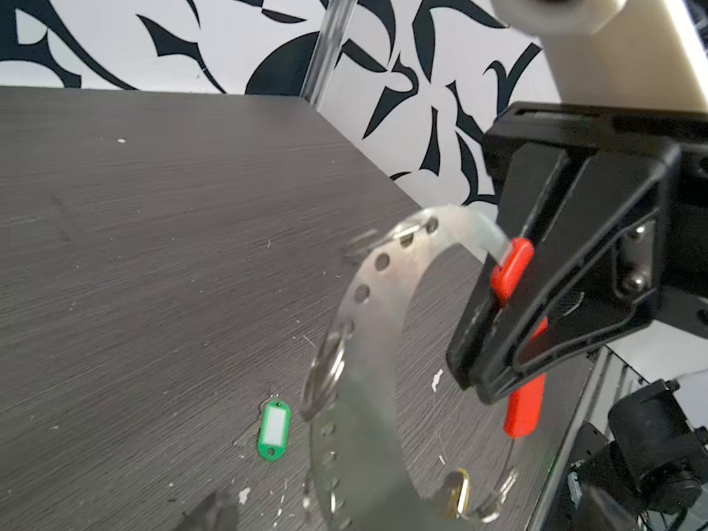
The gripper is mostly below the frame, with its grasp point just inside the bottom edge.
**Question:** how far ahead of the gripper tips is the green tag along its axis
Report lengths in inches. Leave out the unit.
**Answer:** 7.9

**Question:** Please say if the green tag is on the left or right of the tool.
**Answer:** left

